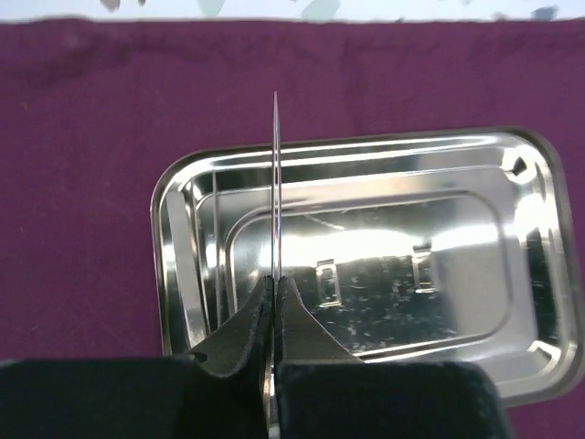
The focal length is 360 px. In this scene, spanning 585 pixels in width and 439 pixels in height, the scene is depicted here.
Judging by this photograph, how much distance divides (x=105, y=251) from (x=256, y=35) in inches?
6.07

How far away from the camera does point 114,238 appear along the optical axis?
0.195 meters

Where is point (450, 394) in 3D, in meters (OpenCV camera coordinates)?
(0.013, 0.015, 0.031)

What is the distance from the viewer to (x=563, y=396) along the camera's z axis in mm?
217

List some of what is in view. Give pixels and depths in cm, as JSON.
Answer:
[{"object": "tray", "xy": [393, 247], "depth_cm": 21.1}, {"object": "thin silver probe", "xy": [275, 184], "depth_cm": 20.6}]

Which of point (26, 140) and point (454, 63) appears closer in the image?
point (26, 140)

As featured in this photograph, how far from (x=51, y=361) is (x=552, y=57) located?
1.014 ft

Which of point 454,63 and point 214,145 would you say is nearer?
point 214,145

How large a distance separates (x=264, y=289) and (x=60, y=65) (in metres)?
0.183

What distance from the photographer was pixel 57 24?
20.2 cm

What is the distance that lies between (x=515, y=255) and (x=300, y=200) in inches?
5.44

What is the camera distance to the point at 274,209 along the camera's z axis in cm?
20.5

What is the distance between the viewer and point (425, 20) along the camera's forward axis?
0.762 feet

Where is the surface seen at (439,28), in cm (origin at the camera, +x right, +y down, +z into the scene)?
(9.2, -12.7, 23.1)

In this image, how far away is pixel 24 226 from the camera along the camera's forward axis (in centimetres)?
19.0

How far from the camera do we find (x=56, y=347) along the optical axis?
0.613ft

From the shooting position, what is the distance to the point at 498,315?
21.5 centimetres
